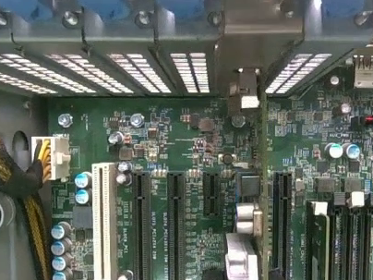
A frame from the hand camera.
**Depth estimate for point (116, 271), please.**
211 mm

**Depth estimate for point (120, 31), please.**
107 mm

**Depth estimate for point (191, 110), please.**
214 mm

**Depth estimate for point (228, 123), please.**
212 mm

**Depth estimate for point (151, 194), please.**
214 mm

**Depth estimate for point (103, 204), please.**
205 mm

